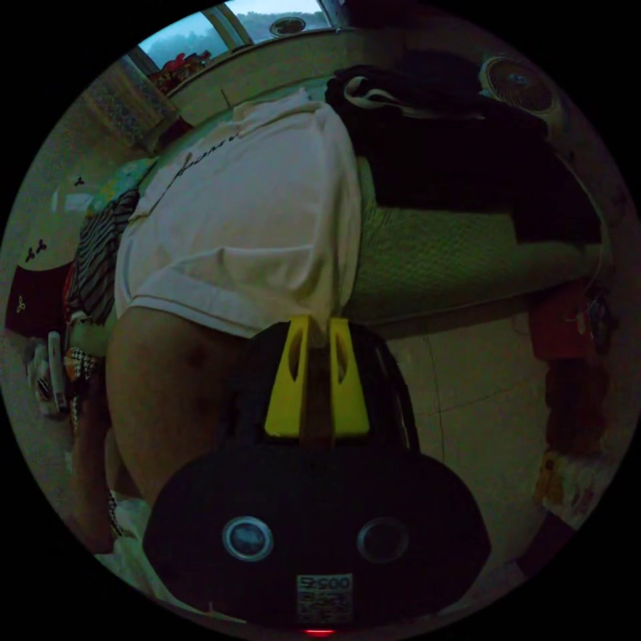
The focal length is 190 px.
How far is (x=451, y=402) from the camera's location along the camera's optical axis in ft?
1.553

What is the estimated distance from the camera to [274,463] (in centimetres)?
4.5

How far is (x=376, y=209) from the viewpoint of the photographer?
0.136 metres

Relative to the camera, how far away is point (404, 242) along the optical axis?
0.467 ft

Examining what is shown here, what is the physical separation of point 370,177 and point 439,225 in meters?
0.075

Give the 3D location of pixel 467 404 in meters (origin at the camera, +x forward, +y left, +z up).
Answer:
(0.456, -0.458, -0.252)

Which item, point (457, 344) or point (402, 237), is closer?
point (402, 237)

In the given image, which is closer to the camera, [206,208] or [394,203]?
[394,203]

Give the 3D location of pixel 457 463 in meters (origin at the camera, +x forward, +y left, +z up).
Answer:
(0.413, -0.439, -0.449)

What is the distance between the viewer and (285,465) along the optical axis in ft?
0.147

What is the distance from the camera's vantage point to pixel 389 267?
153mm

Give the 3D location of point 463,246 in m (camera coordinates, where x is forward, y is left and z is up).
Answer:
(0.135, -0.131, 0.072)

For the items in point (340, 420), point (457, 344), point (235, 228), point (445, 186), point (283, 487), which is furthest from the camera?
point (457, 344)

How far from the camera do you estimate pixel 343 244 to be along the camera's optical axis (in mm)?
140

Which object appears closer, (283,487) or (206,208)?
(283,487)

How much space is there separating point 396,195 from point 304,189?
0.268 ft

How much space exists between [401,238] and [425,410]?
0.549 meters

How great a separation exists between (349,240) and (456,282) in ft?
0.377

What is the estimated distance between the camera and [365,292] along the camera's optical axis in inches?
6.61

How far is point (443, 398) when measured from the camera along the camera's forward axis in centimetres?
48.5

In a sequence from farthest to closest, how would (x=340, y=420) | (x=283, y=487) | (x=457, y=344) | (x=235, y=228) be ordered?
(x=457, y=344) → (x=235, y=228) → (x=340, y=420) → (x=283, y=487)

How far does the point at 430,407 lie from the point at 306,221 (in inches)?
23.58
